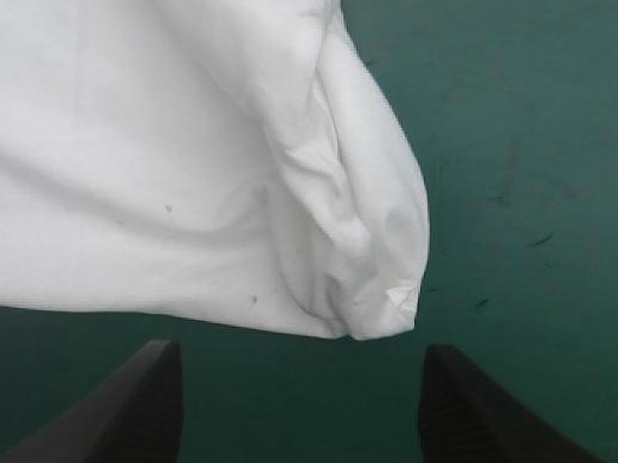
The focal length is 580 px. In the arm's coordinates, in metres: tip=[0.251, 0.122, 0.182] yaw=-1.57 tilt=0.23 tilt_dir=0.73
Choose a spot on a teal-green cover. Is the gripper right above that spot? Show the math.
Teal-green cover: at (296, 448)
Going straight down, the gripper lands at: (339, 263)
Offset right in the picture ~ -0.014 m
Offset up in the picture ~ -0.079 m
Picture right, in the arm's axes = (cos(yaw), sin(yaw)) = (cos(-1.57), sin(-1.57)) = (0.001, -1.000)
Picture up, in the arm's axes = (-sin(yaw), cos(yaw)) = (1.000, 0.001)
Move = offset right * picture right + offset up * picture up = -0.014 * (0.001, -1.000) + (-0.079) * (1.000, 0.001) = (-0.079, 0.014) m
Goal = tip + move = (0.251, 0.122) + (-0.079, 0.014) = (0.172, 0.136) m
Length of the move = sqrt((-0.079)**2 + 0.014**2) = 0.080 m
Lined up (within 0.02 m)? 0.080 >= 0.02, so no
